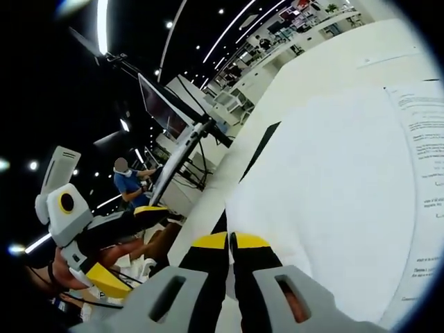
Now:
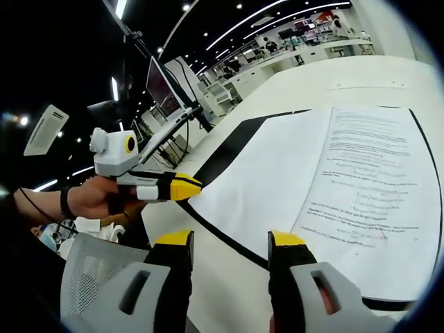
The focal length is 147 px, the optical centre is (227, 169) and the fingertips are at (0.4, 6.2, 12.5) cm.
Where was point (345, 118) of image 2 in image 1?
[411, 104]
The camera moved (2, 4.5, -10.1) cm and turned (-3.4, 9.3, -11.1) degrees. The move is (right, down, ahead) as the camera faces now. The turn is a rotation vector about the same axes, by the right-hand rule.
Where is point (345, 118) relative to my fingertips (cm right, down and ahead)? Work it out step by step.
In image 1: (411, 104)
Lens distortion: too large to triangulate
Depth by eye ≈ 18.1 cm
Right of the camera ≈ 20.5 cm
Down from the camera ≈ -8.8 cm
Offset = (right, down, depth) − fingertips = (20.5, -8.8, 18.1) − (0.4, 6.2, 12.5) = (20.1, -15.0, 5.6) cm
Would closing now pinch that exact spot? no
